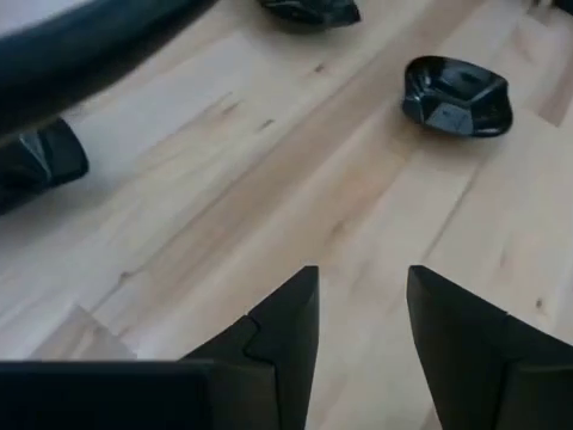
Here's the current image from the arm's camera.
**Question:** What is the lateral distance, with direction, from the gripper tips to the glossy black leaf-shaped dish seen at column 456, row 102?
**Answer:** 8.5 centimetres right

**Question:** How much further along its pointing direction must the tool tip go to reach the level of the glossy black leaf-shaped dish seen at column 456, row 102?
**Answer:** roughly 21.2 centimetres

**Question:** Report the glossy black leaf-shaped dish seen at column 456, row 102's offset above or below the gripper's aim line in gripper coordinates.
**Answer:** 3.9 centimetres up

